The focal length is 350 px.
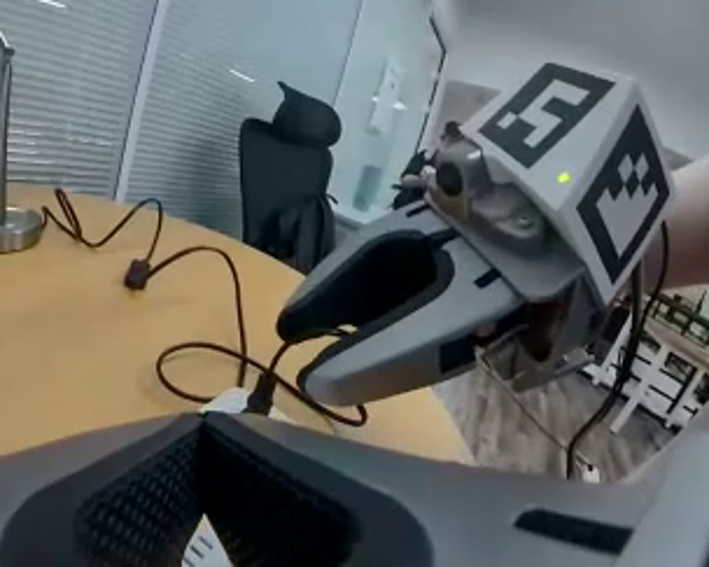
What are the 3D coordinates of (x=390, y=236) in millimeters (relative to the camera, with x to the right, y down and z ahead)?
(20, -25, 198)

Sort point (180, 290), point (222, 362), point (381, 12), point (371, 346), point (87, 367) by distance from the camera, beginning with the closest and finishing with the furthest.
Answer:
point (371, 346) < point (87, 367) < point (222, 362) < point (180, 290) < point (381, 12)

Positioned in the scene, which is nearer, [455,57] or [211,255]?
[211,255]

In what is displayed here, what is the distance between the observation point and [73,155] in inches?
24.23

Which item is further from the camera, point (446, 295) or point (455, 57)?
point (455, 57)

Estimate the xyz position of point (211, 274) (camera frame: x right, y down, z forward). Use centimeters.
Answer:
(-20.2, -1.1, 47.8)

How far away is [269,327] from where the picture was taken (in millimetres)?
404

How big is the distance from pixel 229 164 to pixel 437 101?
9.199 ft

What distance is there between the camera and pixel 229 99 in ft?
3.329

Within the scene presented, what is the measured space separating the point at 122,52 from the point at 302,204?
702 mm

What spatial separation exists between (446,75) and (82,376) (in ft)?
12.794

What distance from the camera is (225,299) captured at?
418mm

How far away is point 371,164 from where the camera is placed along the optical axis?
241.5cm

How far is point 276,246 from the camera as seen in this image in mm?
1078

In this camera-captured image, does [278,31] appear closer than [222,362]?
No

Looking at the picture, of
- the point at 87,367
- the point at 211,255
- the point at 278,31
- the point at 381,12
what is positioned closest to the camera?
the point at 87,367

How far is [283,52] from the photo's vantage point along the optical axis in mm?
1152

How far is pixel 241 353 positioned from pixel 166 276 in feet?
0.560

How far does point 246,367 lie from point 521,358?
0.227m

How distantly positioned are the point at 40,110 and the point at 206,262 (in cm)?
55.1

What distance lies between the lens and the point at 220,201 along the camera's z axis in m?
1.199

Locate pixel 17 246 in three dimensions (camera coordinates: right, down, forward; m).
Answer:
(-0.384, -0.036, 0.280)

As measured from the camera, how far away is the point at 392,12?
6.038 feet
